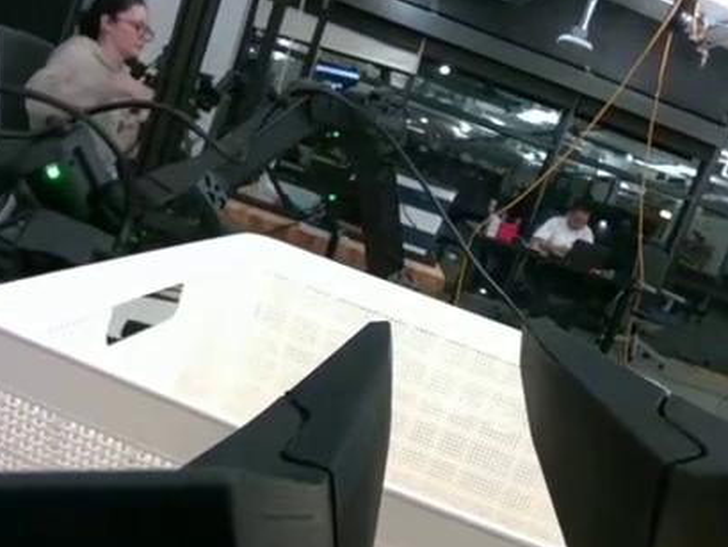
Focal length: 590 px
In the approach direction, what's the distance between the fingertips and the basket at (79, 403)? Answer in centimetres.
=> Approx. 9 centimetres.
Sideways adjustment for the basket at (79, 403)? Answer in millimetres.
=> 136 millimetres left.
